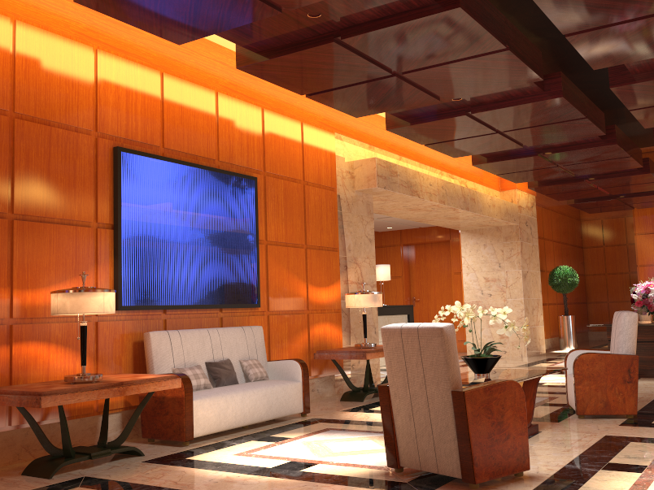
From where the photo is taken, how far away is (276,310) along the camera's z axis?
824 cm

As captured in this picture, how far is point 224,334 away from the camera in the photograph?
23.2 ft

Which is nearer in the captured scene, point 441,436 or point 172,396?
point 441,436

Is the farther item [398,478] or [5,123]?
[5,123]

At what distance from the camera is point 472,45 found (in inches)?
242

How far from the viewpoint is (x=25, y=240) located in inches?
220

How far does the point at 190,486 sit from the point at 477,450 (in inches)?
70.1

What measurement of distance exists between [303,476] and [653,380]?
6.67 meters

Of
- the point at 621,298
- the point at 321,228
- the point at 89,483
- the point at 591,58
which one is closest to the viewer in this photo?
the point at 89,483

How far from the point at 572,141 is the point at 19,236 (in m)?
7.77

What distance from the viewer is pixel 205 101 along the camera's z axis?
24.6 feet

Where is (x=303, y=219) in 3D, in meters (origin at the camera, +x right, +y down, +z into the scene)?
(-0.30, -0.31, 8.86)

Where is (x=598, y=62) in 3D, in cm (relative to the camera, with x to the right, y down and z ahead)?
(252, -170, 670)

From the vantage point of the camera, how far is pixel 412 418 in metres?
4.49

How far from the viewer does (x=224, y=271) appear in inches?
294

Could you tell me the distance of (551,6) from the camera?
5415 mm

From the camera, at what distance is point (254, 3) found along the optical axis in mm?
5170

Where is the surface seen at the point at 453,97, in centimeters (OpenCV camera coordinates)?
(134, -157, 765)

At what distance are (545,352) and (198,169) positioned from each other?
11.0m

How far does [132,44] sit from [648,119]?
6.20 meters

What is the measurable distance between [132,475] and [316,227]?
474 cm

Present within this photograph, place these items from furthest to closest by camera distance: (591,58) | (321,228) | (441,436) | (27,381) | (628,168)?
(628,168), (321,228), (591,58), (27,381), (441,436)
